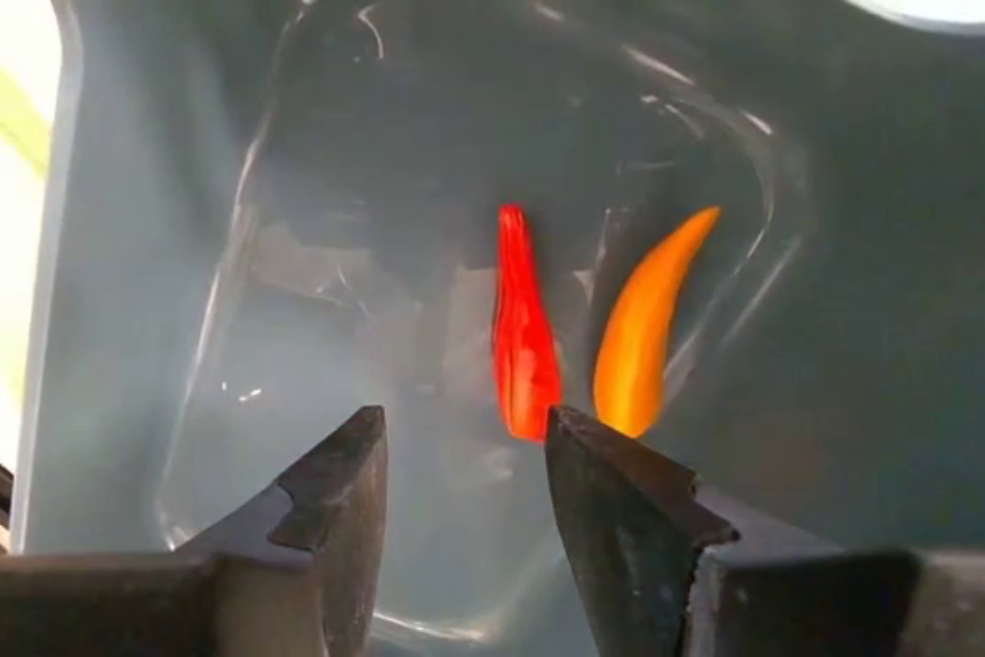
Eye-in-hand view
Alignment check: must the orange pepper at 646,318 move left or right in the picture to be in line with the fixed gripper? left
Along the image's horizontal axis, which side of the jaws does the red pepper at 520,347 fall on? right
